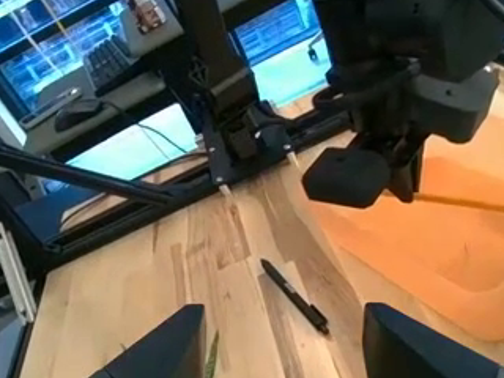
### Is the pen near [307, 307] on the left or right of the gripper as seen in the photo?
right

### what's the side-to-side gap from the fingers to the pencil
Use centimetres. No need to be exact.
23 cm to the right

### How much farther forward along the approach axis is the pencil than the fingertips? Use centimetres. No need to be exact.
37 cm

